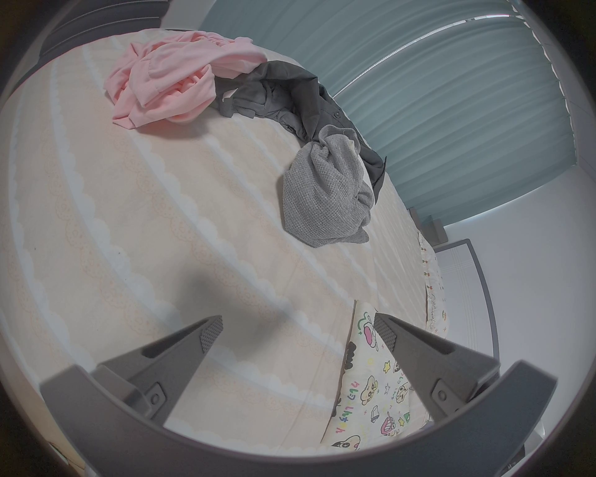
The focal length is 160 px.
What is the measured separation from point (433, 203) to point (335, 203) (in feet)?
5.95

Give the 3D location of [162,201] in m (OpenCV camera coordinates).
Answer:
(-0.121, -0.034, 0.118)

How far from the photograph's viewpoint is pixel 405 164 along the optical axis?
1.16 m

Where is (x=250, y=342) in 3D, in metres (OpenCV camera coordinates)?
(-0.044, 0.097, 0.132)

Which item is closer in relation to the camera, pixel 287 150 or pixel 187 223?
pixel 187 223

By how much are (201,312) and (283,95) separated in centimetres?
37.3

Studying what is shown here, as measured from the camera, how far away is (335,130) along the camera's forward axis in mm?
232

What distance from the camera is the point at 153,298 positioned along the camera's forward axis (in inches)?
3.62

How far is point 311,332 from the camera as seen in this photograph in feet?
0.60

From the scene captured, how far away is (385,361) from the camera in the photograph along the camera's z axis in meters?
0.21

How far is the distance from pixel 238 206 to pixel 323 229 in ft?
0.35

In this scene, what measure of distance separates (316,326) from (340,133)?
29.3cm

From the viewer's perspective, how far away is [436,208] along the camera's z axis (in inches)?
53.06

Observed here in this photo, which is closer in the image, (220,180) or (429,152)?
(220,180)

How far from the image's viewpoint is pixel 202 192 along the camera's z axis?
0.15 meters

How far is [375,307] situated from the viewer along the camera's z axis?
29.8cm

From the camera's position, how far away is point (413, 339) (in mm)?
56

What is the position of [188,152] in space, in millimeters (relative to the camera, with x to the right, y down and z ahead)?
(-121, -96, 147)

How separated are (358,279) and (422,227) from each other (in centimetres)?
176.3

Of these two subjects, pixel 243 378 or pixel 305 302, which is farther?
pixel 305 302

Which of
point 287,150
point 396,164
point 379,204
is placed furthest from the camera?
point 396,164

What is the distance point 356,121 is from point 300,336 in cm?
149.1

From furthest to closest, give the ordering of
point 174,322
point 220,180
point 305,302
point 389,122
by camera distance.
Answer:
1. point 389,122
2. point 305,302
3. point 220,180
4. point 174,322
